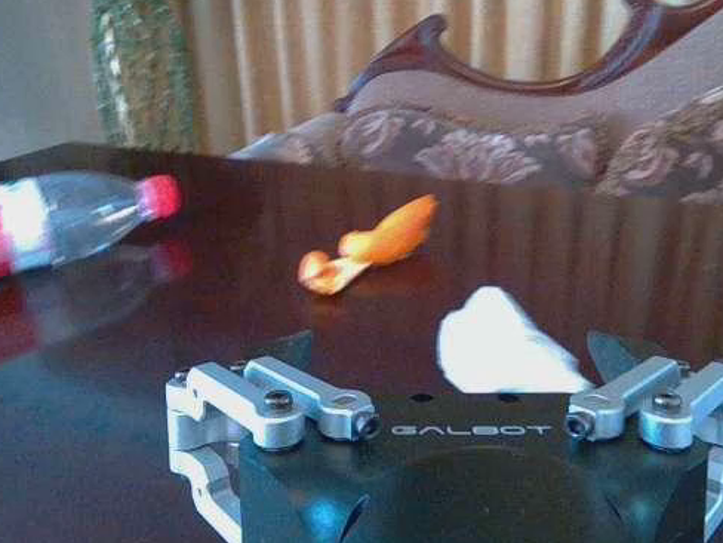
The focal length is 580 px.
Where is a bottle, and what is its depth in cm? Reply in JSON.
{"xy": [43, 226], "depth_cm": 38.4}
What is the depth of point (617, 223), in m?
0.454
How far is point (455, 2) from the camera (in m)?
2.176
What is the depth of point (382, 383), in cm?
28.3
